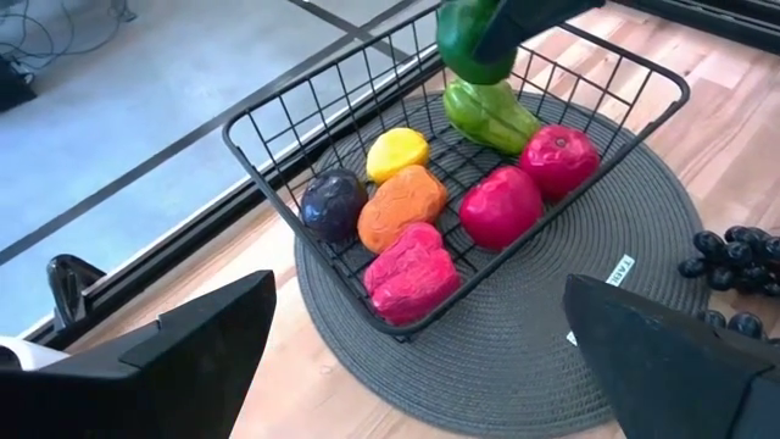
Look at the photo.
**Question:** Interpolating halfway from the purple fruit seen at (332, 200) toward the green pepper seen at (489, 116), is the new point to the right or left of where you started?
**Answer:** Right

**Question:** If the purple fruit seen at (332, 200) is nudged a bit to the right in the camera view, does the horizontal gap between it and the lime shrink?
**Answer:** Yes

**Question:** Rebuilding this photo as paper cutout layers, should the green pepper seen at (489, 116) be placed behind the lime?
**Answer:** Yes

**Question:** To keep clear of the lime, which way should the gripper head, right or left, from the camera's view?
**Answer:** Left

**Question:** When rendering a z-buffer whose values increase with distance from the camera, which has the larger value, the lime or the lemon?
**Answer:** The lemon

**Question:** If you swept your eyes down from the top edge of the picture, which of the purple fruit seen at (332, 200) or the lime would you come to first?
**Answer:** The lime

